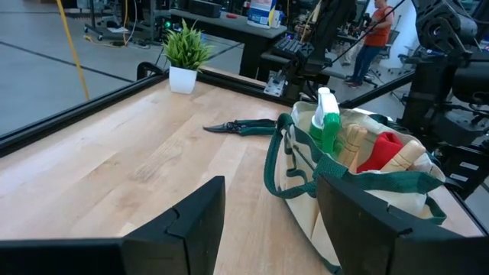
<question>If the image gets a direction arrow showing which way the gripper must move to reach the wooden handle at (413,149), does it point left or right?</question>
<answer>right</answer>
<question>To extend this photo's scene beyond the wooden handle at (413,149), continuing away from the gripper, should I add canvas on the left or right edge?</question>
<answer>right</answer>
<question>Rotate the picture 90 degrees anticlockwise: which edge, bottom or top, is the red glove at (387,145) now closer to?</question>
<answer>top</answer>
